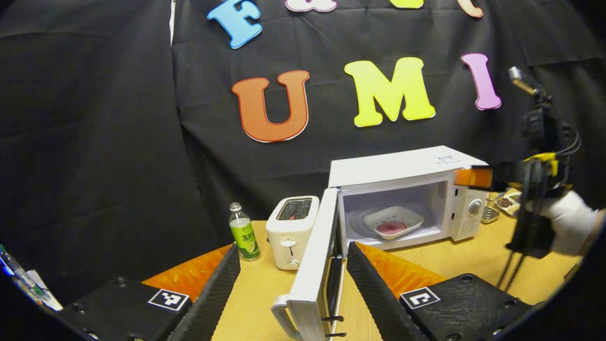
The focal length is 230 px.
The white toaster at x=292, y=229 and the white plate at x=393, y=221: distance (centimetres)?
29.8
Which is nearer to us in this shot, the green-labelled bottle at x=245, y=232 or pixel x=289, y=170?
green-labelled bottle at x=245, y=232
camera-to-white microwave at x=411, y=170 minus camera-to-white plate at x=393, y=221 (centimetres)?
-11.2
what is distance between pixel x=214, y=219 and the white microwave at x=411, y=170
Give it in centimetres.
81.9
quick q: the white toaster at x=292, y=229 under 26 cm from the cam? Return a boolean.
False
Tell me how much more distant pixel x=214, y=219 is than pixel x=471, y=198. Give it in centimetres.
50.2
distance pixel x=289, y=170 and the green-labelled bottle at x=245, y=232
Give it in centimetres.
36.5
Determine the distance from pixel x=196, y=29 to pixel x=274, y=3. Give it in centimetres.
37.4
